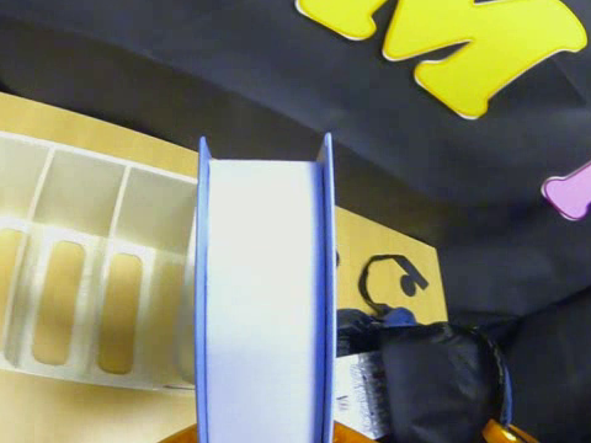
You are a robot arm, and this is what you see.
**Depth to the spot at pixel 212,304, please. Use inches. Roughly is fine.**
4 inches.

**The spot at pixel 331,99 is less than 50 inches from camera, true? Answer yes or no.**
Yes.

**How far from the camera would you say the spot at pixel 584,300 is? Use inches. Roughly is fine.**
31 inches.

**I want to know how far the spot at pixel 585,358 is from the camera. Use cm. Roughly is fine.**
74 centimeters.

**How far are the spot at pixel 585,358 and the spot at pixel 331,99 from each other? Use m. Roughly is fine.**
0.92 meters.

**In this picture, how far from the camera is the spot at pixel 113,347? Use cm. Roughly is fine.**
44 centimeters.

